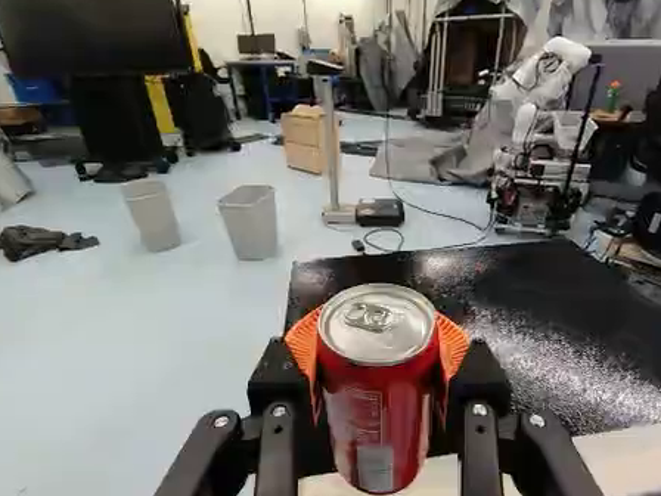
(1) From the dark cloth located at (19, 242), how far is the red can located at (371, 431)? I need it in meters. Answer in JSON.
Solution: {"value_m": 3.043}
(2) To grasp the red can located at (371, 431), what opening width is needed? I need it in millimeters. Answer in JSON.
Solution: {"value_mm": 49}
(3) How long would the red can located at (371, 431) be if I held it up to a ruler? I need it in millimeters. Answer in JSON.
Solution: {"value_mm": 116}
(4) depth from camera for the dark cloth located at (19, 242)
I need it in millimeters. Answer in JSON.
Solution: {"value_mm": 2164}
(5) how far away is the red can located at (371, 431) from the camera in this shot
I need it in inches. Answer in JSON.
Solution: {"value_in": 6.5}
